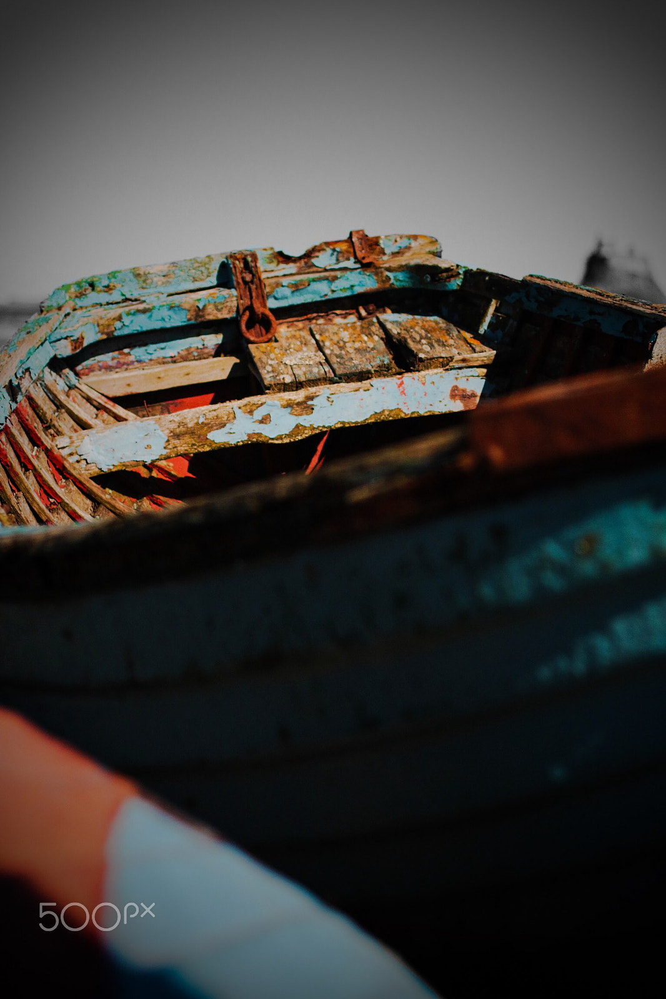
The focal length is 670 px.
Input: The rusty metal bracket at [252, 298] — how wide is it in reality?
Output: approx. 0.08 m
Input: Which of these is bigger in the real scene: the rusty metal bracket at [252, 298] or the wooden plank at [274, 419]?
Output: the wooden plank
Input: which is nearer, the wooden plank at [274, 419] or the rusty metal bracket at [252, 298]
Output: the wooden plank
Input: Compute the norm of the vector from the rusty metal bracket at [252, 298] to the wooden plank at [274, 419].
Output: approx. 0.51 m
